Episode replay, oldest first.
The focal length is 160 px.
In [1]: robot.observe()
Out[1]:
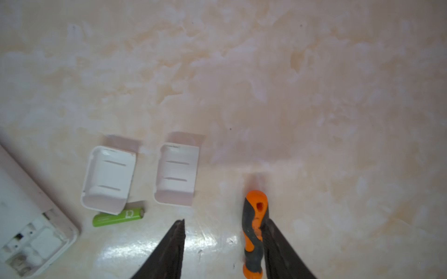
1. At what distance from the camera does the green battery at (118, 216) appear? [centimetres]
14.6 centimetres
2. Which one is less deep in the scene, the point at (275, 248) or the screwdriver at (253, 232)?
the point at (275, 248)
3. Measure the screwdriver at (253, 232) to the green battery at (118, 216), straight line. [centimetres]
12.6 centimetres
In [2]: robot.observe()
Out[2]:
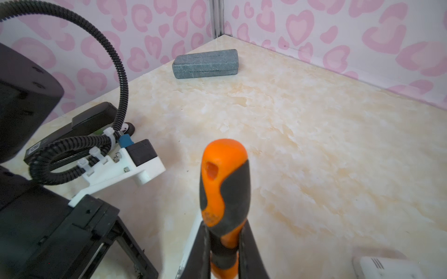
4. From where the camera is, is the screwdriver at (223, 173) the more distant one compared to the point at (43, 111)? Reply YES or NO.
NO
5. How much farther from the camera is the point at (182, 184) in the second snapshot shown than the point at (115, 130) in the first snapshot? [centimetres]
7.6 centimetres
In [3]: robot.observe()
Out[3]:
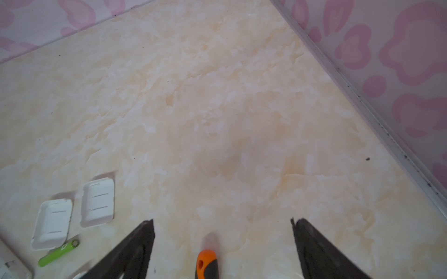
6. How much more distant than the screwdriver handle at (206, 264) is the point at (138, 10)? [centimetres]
17.5 centimetres
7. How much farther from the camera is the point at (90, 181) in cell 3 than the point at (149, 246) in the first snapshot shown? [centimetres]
5.6 centimetres
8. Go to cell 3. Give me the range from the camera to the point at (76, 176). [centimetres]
22.9 centimetres
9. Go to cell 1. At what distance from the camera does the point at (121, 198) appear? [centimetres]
15.1 centimetres
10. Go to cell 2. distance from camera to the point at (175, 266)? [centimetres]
17.4 centimetres
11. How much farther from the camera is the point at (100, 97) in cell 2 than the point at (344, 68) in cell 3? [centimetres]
8.4 centimetres
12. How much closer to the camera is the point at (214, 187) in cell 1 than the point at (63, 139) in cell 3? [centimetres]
8.9 centimetres
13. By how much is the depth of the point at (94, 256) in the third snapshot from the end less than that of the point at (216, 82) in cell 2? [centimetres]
22.6 centimetres
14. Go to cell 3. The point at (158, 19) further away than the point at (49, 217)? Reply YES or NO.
YES
